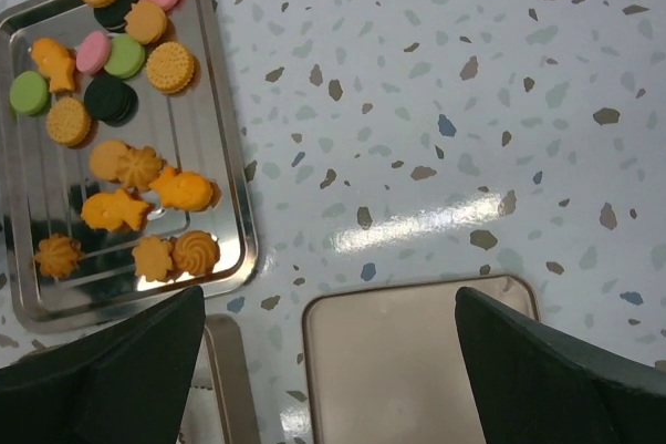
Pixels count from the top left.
If someone said the cookies at x=124, y=172 is to the right of the tin lid at x=414, y=404 in this photo, would they be right? Answer in JSON.

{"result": "no"}

In image coordinates where y increases downward, which object has the bigger y value: the cookies at x=124, y=172 or the tin lid at x=414, y=404? Answer in JSON.

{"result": "the tin lid"}

If this photo were mirrored left to right, would the cookies at x=124, y=172 end up on the right half? Answer in JSON.

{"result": "yes"}

Suppose the gripper picks items starting from the bottom of the frame and working up. Which of the tin lid at x=414, y=404 or the cookies at x=124, y=172 does it pick second? Answer in JSON.

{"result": "the cookies"}

Should the gripper head right in the camera's view if it wants to get sideways closer to the tin lid at x=414, y=404? Answer in JSON.

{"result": "yes"}

